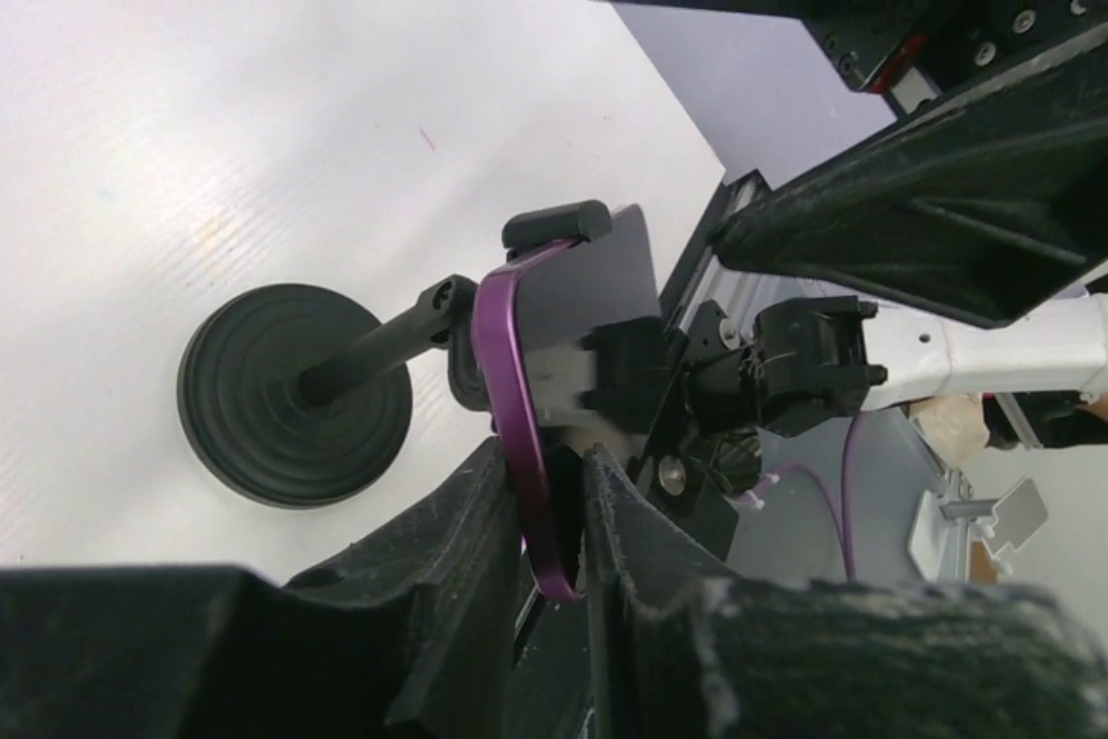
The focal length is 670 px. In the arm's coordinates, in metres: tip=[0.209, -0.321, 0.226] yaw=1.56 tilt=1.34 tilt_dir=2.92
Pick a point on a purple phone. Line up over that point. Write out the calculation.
Purple phone: pixel (570, 350)
Spot straight below the gripper: (250, 544)
Gap right in the picture ≈ -0.004 m
Gap up in the picture ≈ 0.019 m
Picture right, in the arm's axes = (cos(yaw), sin(yaw)) = (cos(1.56), sin(1.56)) = (0.011, 1.000)
Picture up, in the arm's axes = (-sin(yaw), cos(yaw)) = (-1.000, 0.011)
Move = gap right · picture right + gap up · picture up = -0.004 · (0.011, 1.000) + 0.019 · (-1.000, 0.011) = (-0.019, -0.004) m
Goal = tip + move = (0.209, -0.321) + (-0.019, -0.004) = (0.190, -0.325) m
Length of the move = √((-0.019)² + (-0.004)²) = 0.019 m
Already lined up (within 0.02 m)? 0.019 < 0.02, so yes
